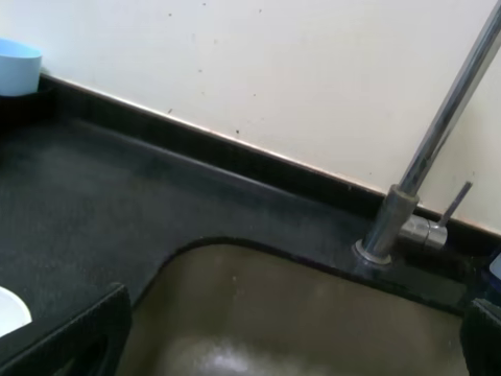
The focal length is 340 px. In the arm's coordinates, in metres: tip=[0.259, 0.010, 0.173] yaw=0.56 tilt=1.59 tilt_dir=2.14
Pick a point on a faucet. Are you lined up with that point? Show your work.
Faucet: pixel (433, 136)
Where the gripper would land if lowered straight down: below the image
Offset right in the image ≈ 0.147 m
Offset up in the image ≈ 0.285 m
Image right, in the arm's axes = (cos(yaw), sin(yaw)) = (cos(0.56), sin(0.56)) = (0.847, 0.531)
Image up, in the arm's axes = (-sin(yaw), cos(yaw)) = (-0.531, 0.847)
Move = offset right × image right + offset up × image up = 0.147 × (0.847, 0.531) + 0.285 × (-0.531, 0.847) = (-0.027, 0.319) m
Target = tip + move = (0.259, 0.010) + (-0.027, 0.319) = (0.232, 0.329) m
Length of the move = √((-0.027)² + 0.319²) = 0.320 m
Lined up (within 0.02 m)? 0.320 ≥ 0.02, so no
